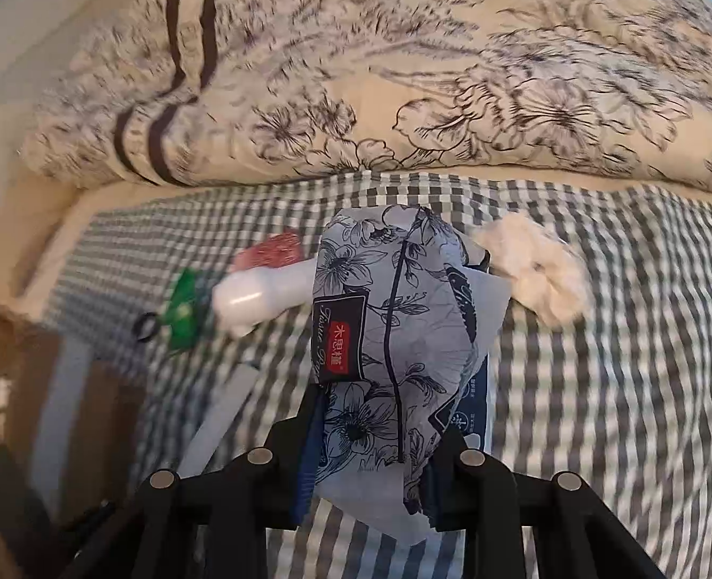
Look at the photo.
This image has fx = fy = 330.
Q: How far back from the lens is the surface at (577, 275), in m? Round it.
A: 0.19 m
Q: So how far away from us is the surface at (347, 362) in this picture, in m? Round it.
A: 0.10 m
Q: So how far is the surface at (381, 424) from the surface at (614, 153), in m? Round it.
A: 0.32 m
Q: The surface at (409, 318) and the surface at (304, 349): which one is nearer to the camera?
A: The surface at (409, 318)
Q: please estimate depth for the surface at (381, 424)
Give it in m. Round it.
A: 0.10 m
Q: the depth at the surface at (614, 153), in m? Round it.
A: 0.22 m
